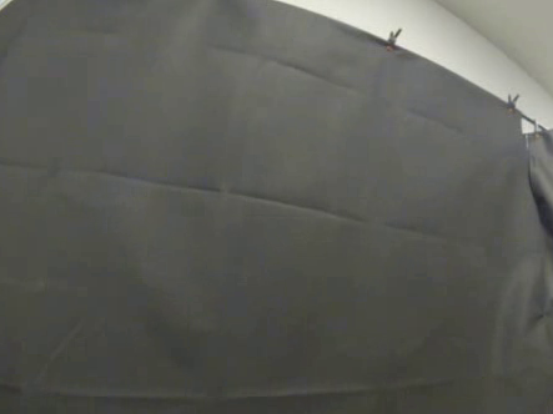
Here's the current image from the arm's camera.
Operator: What's the camera-distance offset of the point at column 463, row 322 beyond the point at column 239, row 384? (Unit: millimetres)
Robot: roughly 246 millimeters
Operator: What's the z-distance of the point at column 527, row 86 from the camera? (Unit: millimetres)
Robot: roughly 2536 millimeters
Operator: What's the range from the camera to the point at column 486, row 212? (Unit: millimetres)
Robot: roughly 1119 millimeters
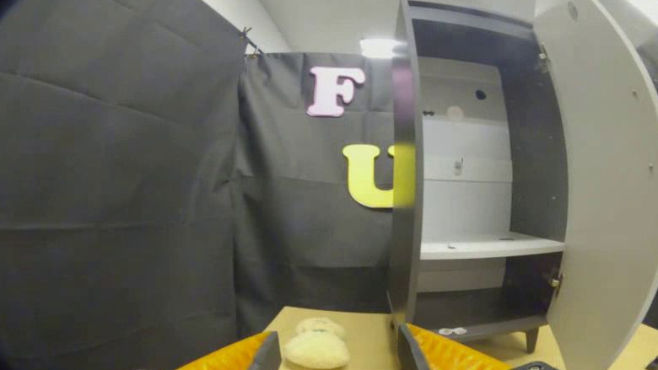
Operator: What's the camera-distance offset of the point at column 300, row 104 beyond the point at column 163, row 236? (Unit: millimetres)
Robot: roughly 564 millimeters
Operator: What's the z-distance of the point at column 383, row 337 from the camera? (Unit: millimetres)
Robot: roughly 685 millimeters
Operator: What's the range from the camera to the point at column 344, row 29? (Unit: millimetres)
Robot: roughly 2870 millimeters
